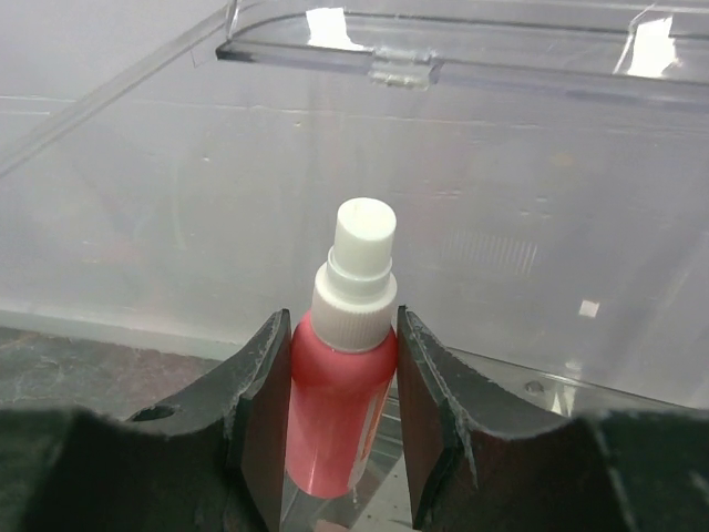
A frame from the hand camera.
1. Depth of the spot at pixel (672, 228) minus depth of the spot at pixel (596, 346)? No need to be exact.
Around -79 millimeters.
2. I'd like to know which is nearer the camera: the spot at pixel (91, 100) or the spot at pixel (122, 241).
The spot at pixel (91, 100).
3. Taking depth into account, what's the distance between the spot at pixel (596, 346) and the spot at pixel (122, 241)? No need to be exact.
Around 407 millimeters.
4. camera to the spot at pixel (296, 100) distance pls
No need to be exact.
Around 299 millimeters.
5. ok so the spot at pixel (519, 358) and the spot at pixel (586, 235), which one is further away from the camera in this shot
The spot at pixel (519, 358).
